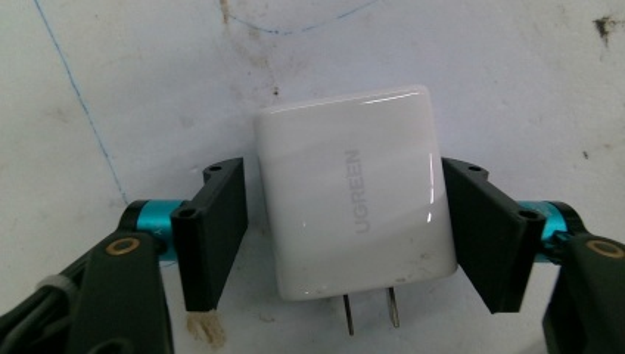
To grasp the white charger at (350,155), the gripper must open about 4.3 centimeters.
